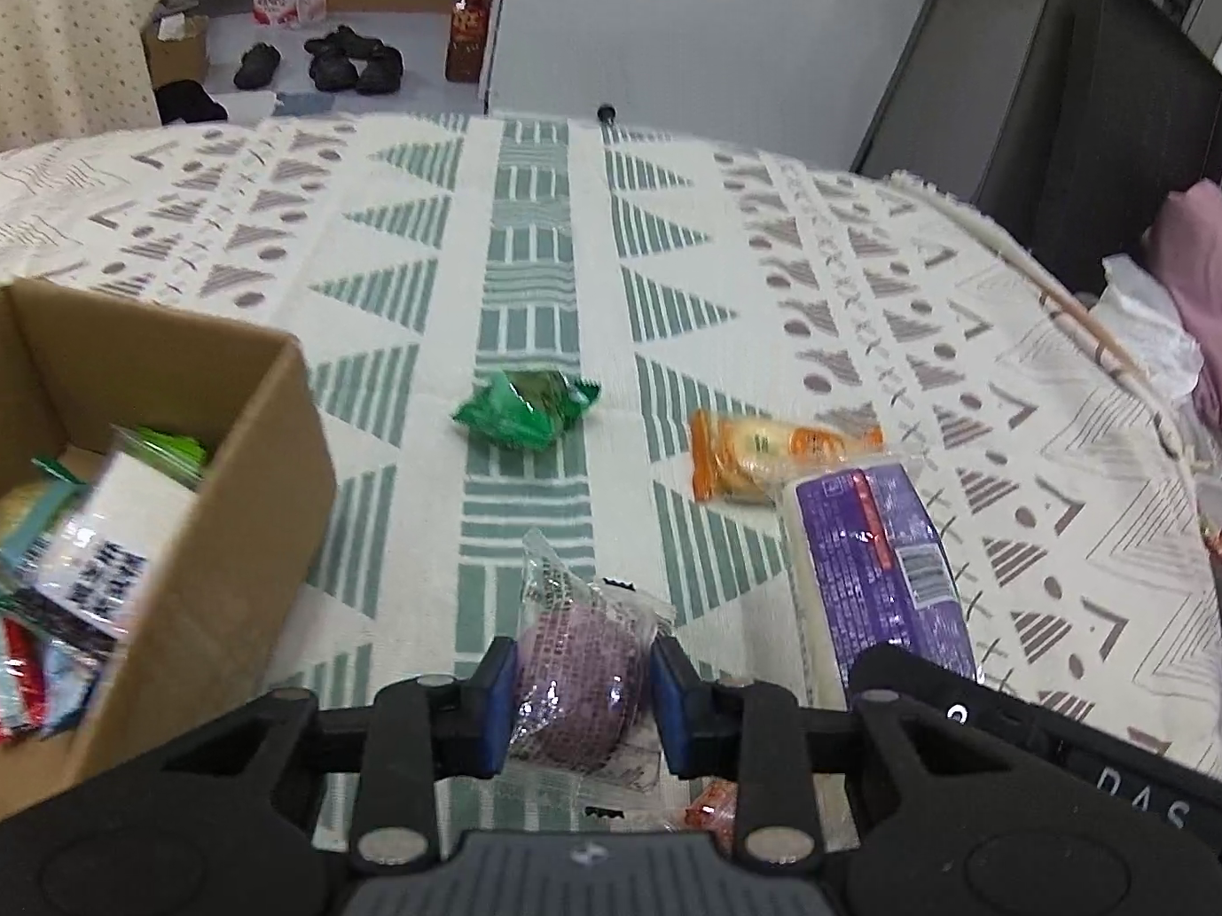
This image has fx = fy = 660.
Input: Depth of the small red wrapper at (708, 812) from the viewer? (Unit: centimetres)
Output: 19.3 cm
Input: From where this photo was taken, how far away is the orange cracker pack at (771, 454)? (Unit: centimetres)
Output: 29.1 cm
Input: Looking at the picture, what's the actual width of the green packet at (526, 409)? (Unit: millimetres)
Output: 36 mm
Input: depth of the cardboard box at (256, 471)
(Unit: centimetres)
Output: 16.5 cm
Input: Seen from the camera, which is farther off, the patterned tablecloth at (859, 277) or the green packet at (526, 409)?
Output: The patterned tablecloth
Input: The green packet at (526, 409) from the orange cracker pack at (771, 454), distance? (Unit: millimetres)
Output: 112 mm
